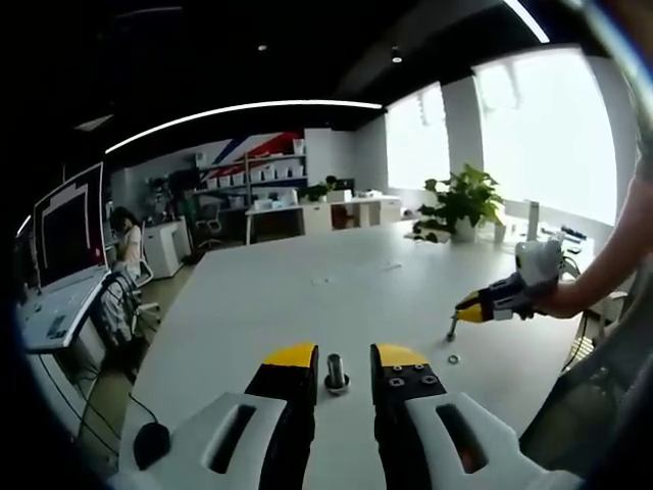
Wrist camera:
Can you tell how far the white table located at column 306, row 295 is from the camera?
52.8 cm.
Looking at this photo, what's the depth of the plant located at column 464, row 199?
78.5 cm.
Compared with the tall stud located at column 336, row 371, is the washer located at column 455, row 359 farther from the camera?
Yes.
What's the depth to the small stud located at column 453, row 327?
32.0 cm.
Could you estimate how far pixel column 304, row 224 is from the camera?
290.1 cm.
